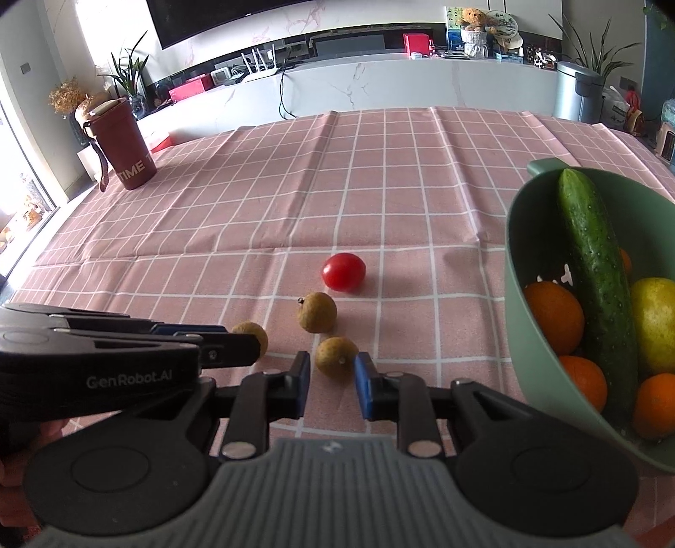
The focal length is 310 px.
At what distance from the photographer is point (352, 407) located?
6.78 inches

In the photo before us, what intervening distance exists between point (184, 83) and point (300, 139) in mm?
1834

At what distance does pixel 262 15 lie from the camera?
50.72 inches

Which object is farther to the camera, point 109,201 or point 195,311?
point 109,201

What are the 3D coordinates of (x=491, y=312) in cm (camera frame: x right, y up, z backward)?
(10.7, -1.9, -19.4)

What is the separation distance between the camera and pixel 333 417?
0.170 meters

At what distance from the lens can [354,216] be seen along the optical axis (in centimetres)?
28.1

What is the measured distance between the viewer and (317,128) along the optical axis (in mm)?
447

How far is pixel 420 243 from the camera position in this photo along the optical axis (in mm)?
245

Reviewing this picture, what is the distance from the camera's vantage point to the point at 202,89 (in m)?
1.571

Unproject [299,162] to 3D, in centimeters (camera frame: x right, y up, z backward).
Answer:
(-4.3, 15.4, -38.1)

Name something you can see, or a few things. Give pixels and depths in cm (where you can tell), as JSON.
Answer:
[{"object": "cucumber", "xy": [597, 261], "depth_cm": 12.9}, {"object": "green bowl", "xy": [517, 253]}, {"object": "dark red cup", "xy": [125, 146], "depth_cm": 41.0}]

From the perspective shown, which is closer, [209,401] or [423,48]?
[209,401]

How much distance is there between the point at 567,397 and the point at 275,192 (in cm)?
32.7

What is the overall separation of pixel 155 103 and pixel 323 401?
7.854 ft

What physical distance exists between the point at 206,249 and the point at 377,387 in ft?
0.819

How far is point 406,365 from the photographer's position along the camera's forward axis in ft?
0.603
